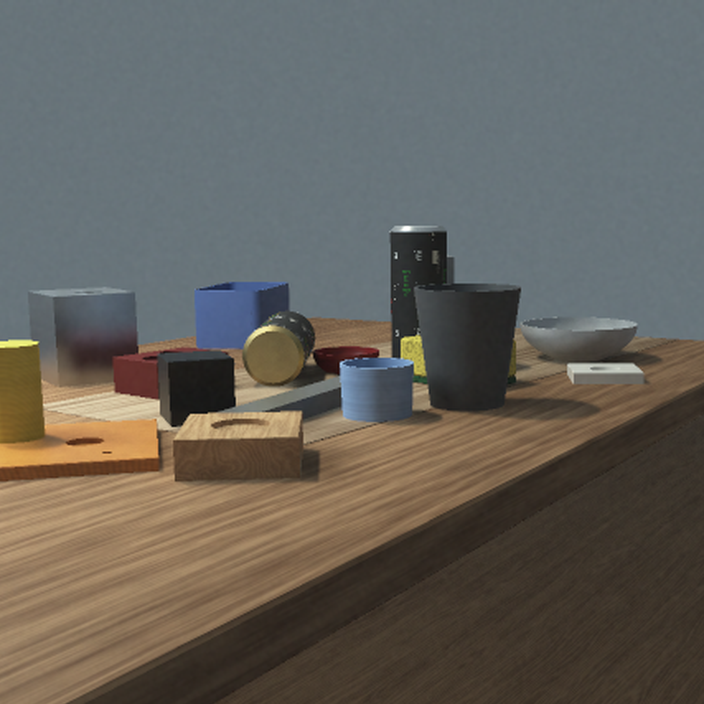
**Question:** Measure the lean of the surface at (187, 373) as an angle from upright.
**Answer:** about 0 degrees

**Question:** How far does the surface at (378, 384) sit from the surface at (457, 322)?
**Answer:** about 0.077 meters

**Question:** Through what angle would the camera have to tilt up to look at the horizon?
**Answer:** about 8 degrees

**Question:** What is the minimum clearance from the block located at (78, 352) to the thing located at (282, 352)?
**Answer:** about 0.102 meters

